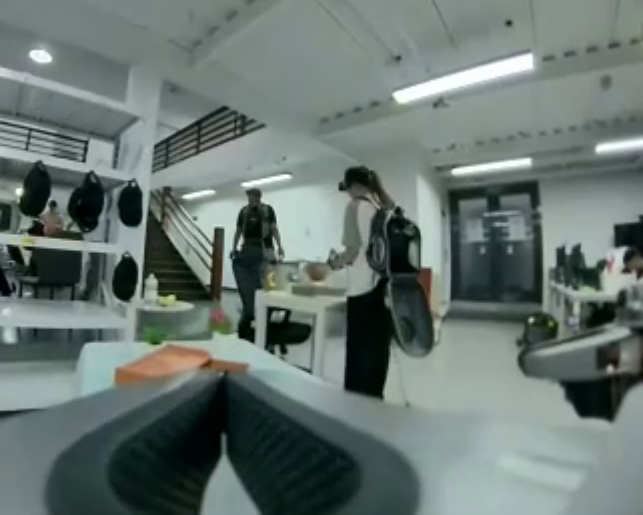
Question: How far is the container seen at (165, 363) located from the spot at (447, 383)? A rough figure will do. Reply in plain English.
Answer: Roughly 3.1 m.

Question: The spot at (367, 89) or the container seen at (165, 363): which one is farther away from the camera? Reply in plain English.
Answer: That's the spot at (367, 89).

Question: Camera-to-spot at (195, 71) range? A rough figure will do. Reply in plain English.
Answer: 2.4 m.

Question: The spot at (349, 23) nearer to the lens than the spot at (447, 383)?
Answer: yes

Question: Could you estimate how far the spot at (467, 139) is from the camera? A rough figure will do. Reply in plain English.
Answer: I'd say 4.7 m.

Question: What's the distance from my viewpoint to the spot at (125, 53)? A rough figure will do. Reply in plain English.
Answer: 1.8 m.

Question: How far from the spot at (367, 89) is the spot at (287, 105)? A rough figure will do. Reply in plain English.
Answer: That's roughly 1.0 m.

